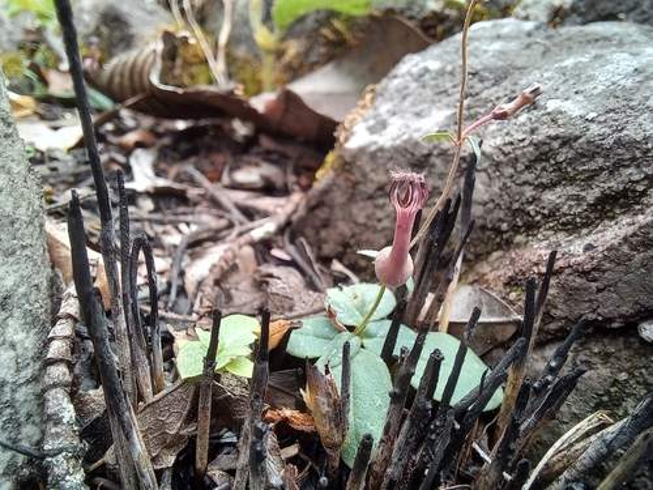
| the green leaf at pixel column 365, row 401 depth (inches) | 6 |
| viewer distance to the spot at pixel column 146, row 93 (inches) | 11 |
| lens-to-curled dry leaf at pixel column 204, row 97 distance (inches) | 11 |
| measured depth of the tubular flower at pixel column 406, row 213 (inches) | 6 |
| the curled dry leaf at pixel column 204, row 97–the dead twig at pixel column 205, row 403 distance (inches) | 6 |
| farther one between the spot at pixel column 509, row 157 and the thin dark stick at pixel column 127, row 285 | spot at pixel column 509, row 157 |
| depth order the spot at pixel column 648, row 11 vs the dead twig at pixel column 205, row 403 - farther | spot at pixel column 648, row 11 |
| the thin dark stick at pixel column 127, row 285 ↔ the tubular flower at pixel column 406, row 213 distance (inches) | 2 |
